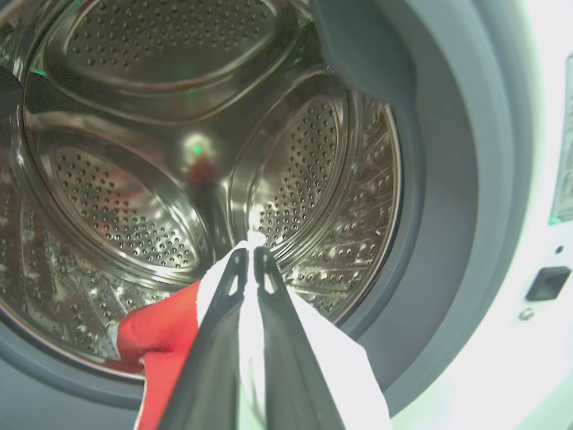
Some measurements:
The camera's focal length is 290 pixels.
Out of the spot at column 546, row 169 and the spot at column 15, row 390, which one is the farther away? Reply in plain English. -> Farther: the spot at column 15, row 390
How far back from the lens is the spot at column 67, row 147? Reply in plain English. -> 330 millimeters from the camera.
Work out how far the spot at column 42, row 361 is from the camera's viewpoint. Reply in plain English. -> About 189 millimeters from the camera.
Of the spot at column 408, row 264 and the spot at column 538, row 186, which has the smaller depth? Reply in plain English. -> The spot at column 538, row 186 is the nearer one.
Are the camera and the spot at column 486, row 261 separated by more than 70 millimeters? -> yes
